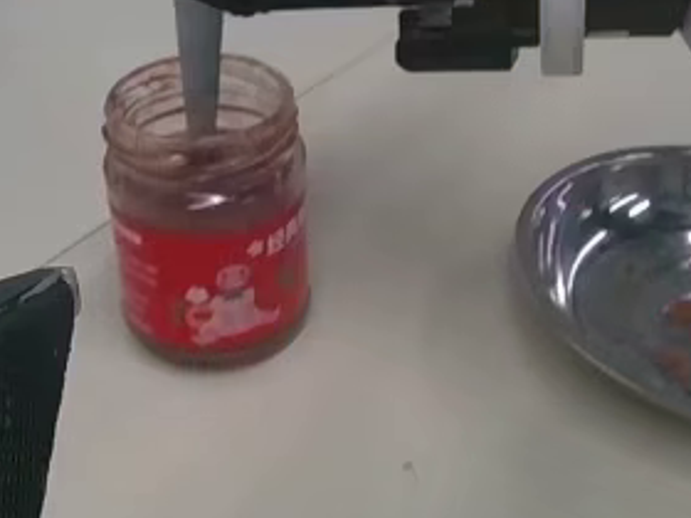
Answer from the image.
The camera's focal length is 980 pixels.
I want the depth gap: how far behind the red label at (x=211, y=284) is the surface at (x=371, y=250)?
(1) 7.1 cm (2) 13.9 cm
(1) 7.1 cm
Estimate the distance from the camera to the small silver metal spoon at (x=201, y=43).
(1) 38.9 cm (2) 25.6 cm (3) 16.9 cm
(2) 25.6 cm
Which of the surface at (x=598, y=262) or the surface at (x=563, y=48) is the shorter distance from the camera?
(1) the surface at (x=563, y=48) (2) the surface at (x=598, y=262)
(1) the surface at (x=563, y=48)
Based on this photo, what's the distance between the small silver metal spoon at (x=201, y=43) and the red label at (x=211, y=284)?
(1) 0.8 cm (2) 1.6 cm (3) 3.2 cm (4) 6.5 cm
(4) 6.5 cm
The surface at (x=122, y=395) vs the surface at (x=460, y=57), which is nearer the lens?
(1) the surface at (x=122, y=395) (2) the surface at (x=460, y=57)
(2) the surface at (x=460, y=57)
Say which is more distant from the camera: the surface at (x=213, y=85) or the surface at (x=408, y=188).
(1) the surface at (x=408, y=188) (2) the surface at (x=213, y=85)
(1) the surface at (x=408, y=188)
